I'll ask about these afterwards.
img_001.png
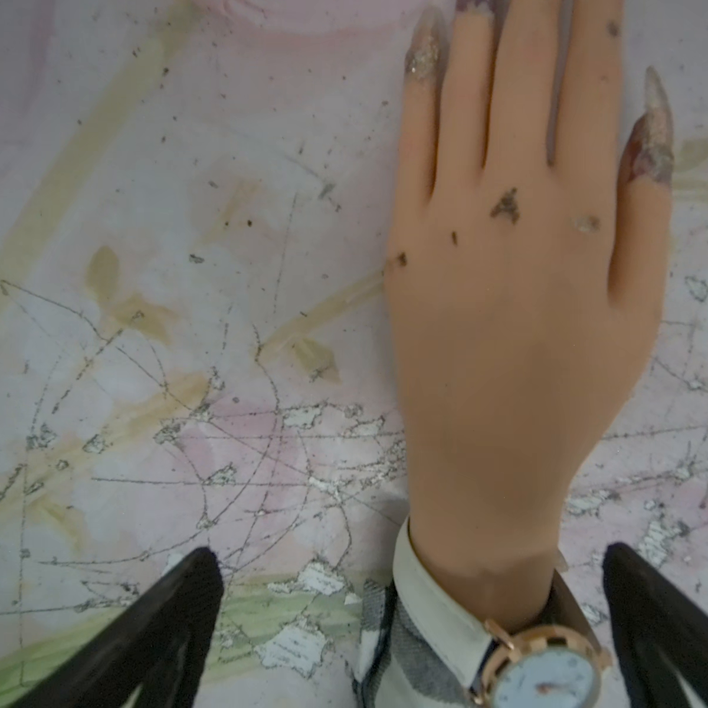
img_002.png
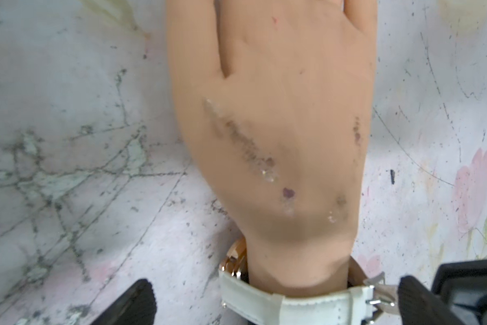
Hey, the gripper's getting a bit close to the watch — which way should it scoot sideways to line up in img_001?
Right
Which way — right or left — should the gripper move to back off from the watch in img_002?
Left
